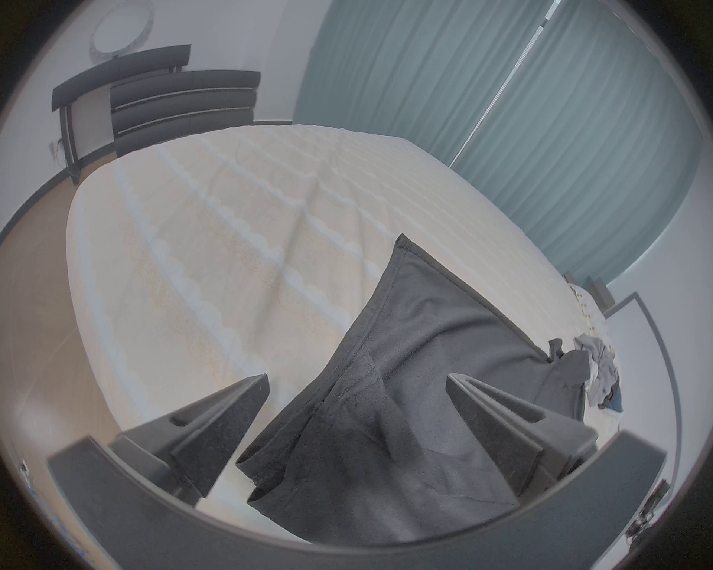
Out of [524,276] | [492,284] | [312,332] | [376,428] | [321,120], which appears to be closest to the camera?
[376,428]

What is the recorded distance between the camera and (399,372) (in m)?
0.150

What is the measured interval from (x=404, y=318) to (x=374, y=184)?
28.3 cm

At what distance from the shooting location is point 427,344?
0.177m

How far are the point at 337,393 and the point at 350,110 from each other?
2.024 m

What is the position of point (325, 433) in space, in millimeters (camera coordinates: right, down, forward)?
(-19, 96, 104)

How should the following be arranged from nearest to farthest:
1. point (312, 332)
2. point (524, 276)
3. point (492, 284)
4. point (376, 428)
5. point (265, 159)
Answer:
1. point (376, 428)
2. point (312, 332)
3. point (265, 159)
4. point (492, 284)
5. point (524, 276)

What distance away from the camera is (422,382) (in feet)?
0.499

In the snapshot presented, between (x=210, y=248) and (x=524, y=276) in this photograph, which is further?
(x=524, y=276)

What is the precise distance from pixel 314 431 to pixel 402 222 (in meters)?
0.298

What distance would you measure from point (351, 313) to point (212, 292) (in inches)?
4.64

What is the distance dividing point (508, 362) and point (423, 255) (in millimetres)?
194

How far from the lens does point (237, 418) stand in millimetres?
62

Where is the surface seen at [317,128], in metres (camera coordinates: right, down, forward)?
(-0.116, -0.483, 0.487)

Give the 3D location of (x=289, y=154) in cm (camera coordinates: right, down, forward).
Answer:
(-12.4, -24.5, 30.7)

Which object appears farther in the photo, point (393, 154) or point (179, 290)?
point (393, 154)

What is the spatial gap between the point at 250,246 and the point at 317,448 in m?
0.173

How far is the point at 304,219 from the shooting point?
0.706ft

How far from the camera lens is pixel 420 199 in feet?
1.313

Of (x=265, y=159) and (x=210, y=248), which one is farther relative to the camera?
(x=265, y=159)

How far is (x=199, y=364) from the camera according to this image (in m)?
0.102

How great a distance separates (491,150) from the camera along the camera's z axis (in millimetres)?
995

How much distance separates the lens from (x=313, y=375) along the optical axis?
131 millimetres
